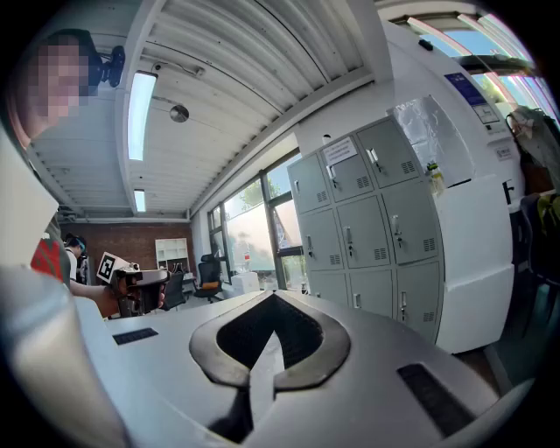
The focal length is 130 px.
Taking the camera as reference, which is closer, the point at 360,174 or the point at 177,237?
the point at 360,174

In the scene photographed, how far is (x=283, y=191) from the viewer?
2.11 meters

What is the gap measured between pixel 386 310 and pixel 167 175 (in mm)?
3613

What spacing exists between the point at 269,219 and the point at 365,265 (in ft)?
5.49

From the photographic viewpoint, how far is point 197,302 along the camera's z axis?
269.1 centimetres

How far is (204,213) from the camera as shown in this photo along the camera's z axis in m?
3.71

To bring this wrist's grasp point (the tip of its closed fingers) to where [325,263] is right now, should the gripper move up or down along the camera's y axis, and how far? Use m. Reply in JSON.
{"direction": "down", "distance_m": 0.228}

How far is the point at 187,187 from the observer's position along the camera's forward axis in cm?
278.5

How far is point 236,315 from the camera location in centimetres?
6.7

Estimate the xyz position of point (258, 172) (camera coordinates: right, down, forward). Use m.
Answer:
(-0.379, -0.988, 2.407)

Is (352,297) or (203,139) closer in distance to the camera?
(352,297)

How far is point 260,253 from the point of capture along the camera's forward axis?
8.011 ft

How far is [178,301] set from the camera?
1804 millimetres

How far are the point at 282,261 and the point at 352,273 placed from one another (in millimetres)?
1442

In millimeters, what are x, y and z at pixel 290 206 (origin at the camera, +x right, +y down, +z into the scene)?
(181, -290, 2043)

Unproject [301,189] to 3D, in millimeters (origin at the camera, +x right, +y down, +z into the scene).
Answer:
(183, -281, 1027)

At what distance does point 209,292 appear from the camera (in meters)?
2.30

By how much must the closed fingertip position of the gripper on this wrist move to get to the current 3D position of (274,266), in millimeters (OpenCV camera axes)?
(-64, 664, 2096)

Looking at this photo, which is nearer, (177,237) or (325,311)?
(325,311)

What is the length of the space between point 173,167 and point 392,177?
3072mm

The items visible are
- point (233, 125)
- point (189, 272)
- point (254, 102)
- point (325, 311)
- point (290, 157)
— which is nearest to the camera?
point (325, 311)

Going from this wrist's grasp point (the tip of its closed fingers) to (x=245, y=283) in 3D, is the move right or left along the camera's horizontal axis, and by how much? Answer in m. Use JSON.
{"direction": "left", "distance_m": 0.444}

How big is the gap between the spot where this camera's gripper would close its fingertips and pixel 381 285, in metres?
0.90

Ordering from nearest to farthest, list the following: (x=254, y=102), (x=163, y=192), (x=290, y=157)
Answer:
(x=254, y=102)
(x=290, y=157)
(x=163, y=192)

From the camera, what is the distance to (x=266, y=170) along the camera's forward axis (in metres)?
2.33

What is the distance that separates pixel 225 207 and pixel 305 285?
8.993ft

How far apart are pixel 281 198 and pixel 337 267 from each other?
149.1 cm
